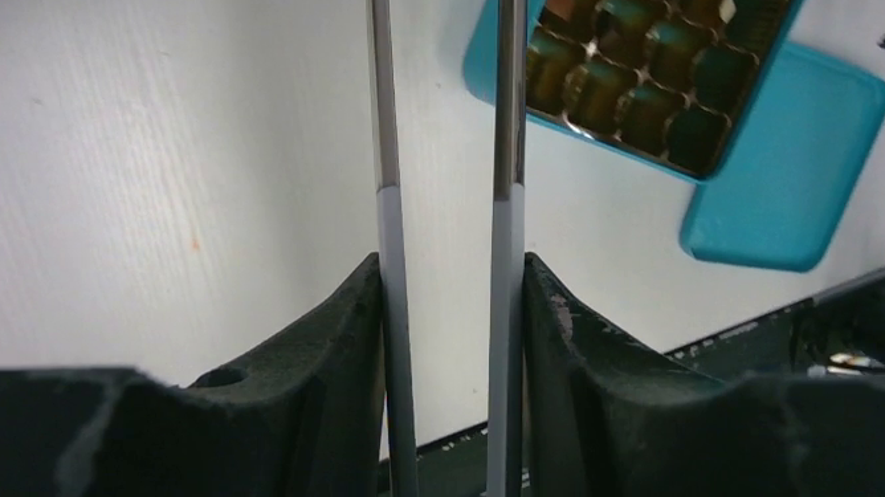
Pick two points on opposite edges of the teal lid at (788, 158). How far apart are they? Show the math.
Actual size ≈ 18.8 cm
Edges: (741, 265), (833, 59)
Size in pixels = √((833 − 741)² + (265 − 59)²) = 226 px
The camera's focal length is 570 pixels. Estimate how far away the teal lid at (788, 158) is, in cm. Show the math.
Depth = focal length × actual size ÷ size in pixels = 570 × 18.8 ÷ 226 = 47.4 cm
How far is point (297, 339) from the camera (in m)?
0.088
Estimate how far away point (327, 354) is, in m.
0.081
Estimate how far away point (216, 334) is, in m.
0.342
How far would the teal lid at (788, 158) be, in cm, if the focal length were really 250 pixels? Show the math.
Depth = focal length × actual size ÷ size in pixels = 250 × 18.8 ÷ 226 = 20.8 cm
